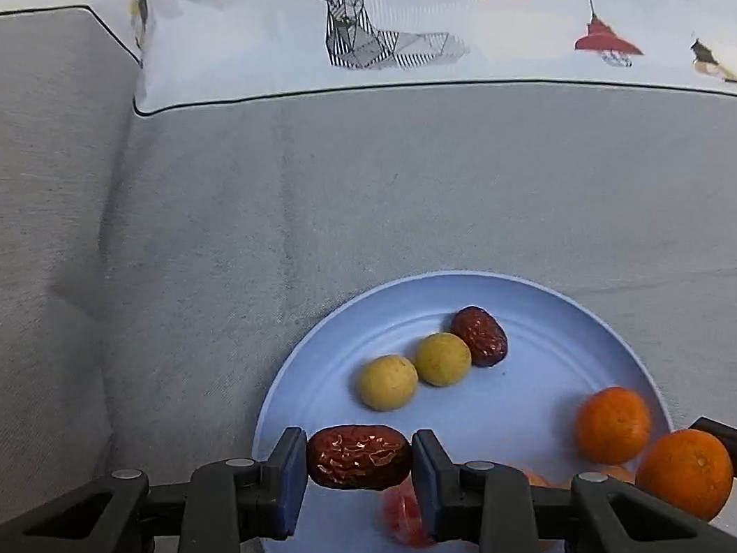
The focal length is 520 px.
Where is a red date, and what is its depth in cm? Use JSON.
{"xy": [344, 454], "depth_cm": 13.8}
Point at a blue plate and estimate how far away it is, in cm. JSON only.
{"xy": [511, 414], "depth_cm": 24.3}
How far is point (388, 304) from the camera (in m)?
0.258
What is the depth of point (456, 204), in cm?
32.0
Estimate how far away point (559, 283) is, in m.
0.289
